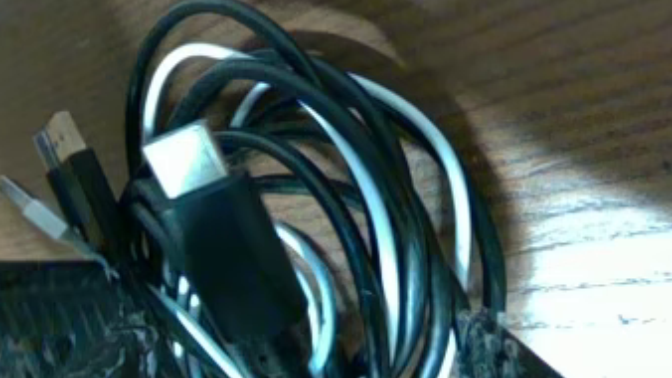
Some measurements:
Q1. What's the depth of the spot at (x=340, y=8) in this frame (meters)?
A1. 0.150 m

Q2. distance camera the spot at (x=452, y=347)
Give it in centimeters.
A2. 13.0 cm

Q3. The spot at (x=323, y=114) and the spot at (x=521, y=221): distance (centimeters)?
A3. 4.8 cm

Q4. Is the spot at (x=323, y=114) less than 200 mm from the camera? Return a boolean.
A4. True

